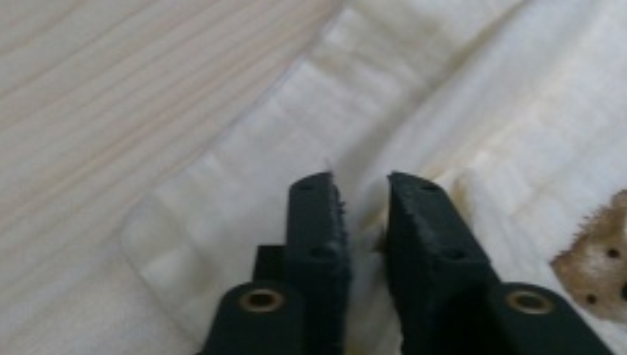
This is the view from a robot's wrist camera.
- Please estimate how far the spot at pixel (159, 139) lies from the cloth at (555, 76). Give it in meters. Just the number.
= 0.102
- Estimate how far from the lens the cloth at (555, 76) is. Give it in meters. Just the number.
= 0.117
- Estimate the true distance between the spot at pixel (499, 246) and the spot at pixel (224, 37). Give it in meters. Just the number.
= 0.107
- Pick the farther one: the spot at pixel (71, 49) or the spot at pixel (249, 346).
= spot at pixel (71, 49)
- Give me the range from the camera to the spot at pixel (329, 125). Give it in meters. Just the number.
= 0.142
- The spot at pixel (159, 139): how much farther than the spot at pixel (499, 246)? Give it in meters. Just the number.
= 0.047
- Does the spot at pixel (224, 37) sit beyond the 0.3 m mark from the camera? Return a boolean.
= False
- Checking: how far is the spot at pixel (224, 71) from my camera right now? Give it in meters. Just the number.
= 0.159
